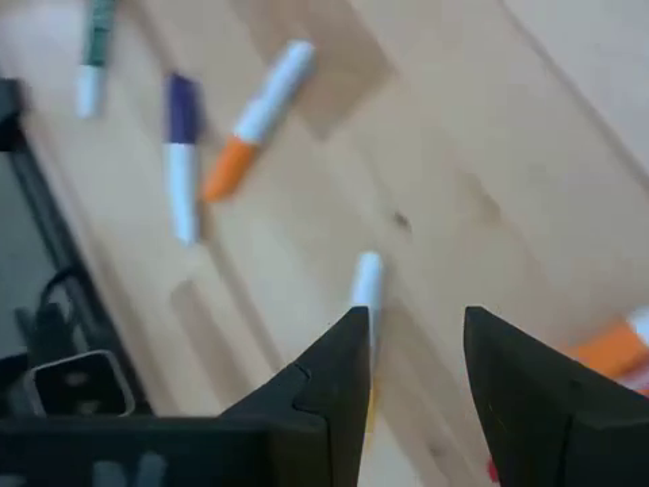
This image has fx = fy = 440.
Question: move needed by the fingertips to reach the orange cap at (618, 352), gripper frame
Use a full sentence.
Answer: The end effector reaches the orange cap at (618, 352) with its fingertips after moving 0.064 m to the right, 0.021 m down and 0.017 m forward.

